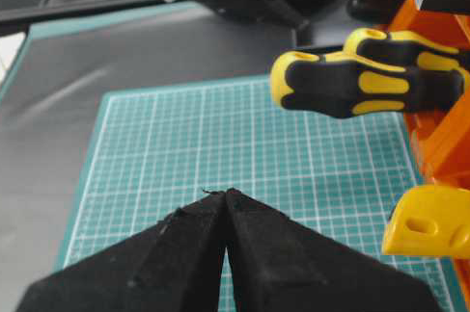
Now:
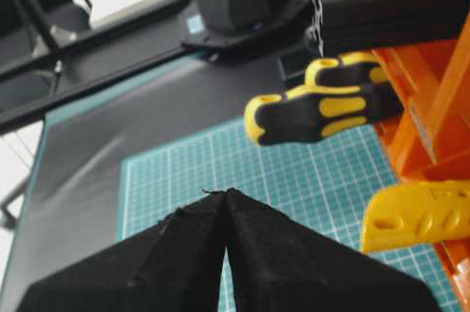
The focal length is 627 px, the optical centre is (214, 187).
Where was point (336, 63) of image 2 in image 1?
[383, 35]
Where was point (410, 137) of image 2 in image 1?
[455, 136]
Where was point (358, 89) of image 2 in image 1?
[404, 70]
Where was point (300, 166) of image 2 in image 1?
[294, 143]
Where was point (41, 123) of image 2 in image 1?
[22, 34]
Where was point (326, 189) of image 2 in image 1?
[316, 173]
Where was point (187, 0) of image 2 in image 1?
out of view
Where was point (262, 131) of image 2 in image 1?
[289, 90]
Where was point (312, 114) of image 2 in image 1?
[349, 85]
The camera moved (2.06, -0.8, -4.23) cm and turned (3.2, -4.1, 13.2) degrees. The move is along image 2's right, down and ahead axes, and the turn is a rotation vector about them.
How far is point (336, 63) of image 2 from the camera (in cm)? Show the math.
Same point in image 1: (383, 35)
Lens distortion: small
Without the rotation = (383, 35) rotated by (-3.2, 4.1, -13.2) degrees = (393, 29)
Parallax in x = 393 - 336 = 57 px
Pixels from centre = 393 - 214 = 179 px
Depth = (focal length * move right - pixels from centre * move ahead) / parallax = (627 * 2.06 - 179 * (-4.23)) / 57 = (1291.62 - (-757.17)) / 57 = 2048.79 / 57 = 35.9 cm
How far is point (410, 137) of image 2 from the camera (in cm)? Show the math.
Same point in image 1: (455, 136)
Lens distortion: small
Without the rotation = (455, 136) rotated by (-3.2, 4.1, -13.2) degrees = (491, 110)
Parallax in x = 491 - 410 = 81 px
Pixels from centre = 491 - 214 = 277 px
Depth = (focal length * move right - pixels from centre * move ahead) / parallax = (627 * 2.06 - 277 * (-4.23)) / 81 = (1291.62 - (-1171.71)) / 81 = 2463.33 / 81 = 30.4 cm
